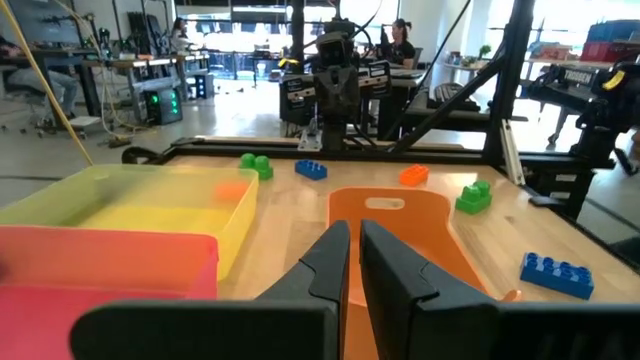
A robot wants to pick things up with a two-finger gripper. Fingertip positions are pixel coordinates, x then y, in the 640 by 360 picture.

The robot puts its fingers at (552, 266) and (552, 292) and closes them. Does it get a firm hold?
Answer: Yes

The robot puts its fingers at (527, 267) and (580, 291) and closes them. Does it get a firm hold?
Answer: No

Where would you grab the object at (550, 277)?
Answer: [[517, 261], [597, 303]]

